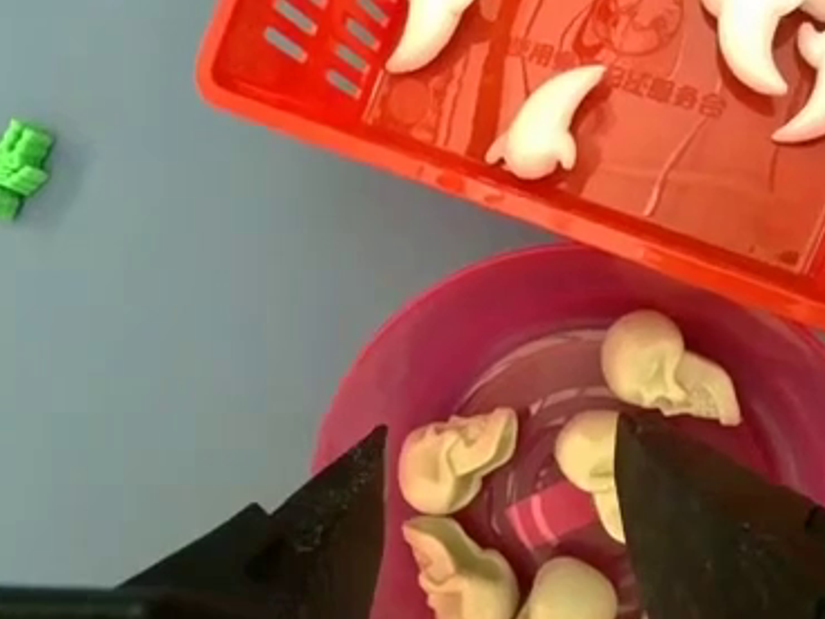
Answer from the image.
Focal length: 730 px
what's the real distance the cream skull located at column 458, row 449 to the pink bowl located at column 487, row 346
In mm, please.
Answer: 28 millimeters
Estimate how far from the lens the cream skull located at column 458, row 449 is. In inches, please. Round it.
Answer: 7 inches
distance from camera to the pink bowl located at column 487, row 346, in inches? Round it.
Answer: 7 inches
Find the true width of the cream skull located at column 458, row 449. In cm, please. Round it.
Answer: 2 centimeters
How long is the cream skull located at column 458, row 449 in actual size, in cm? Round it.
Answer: 3 centimeters
